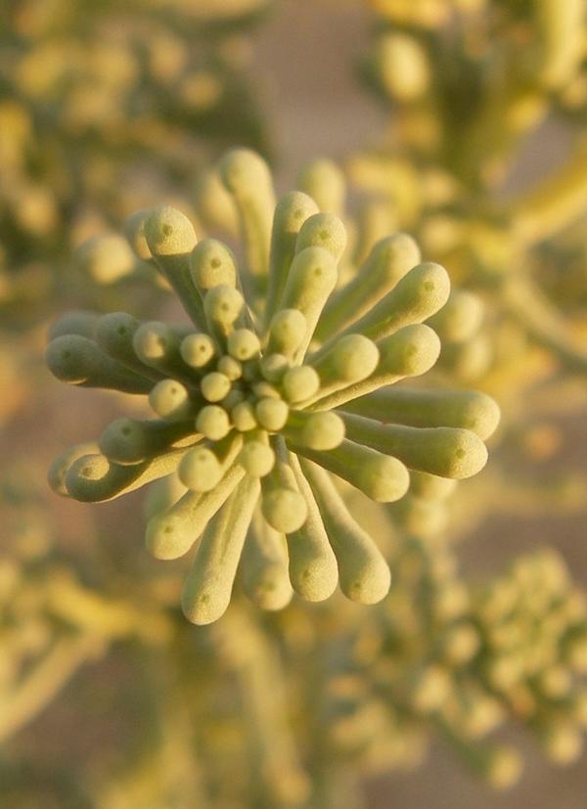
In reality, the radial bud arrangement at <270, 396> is 4 cm wide.
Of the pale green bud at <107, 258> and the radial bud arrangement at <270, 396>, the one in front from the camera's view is the radial bud arrangement.
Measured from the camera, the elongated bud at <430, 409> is 13 cm away.
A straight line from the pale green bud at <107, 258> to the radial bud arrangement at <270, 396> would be 3 cm long.
